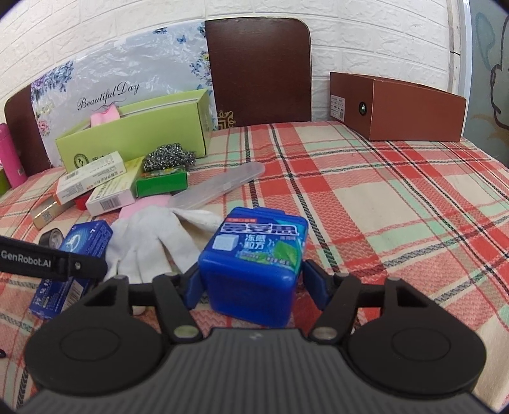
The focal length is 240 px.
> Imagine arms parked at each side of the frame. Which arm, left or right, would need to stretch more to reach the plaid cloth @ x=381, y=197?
left
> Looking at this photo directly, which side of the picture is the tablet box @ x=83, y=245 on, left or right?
left
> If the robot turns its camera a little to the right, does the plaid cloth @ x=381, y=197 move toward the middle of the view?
yes
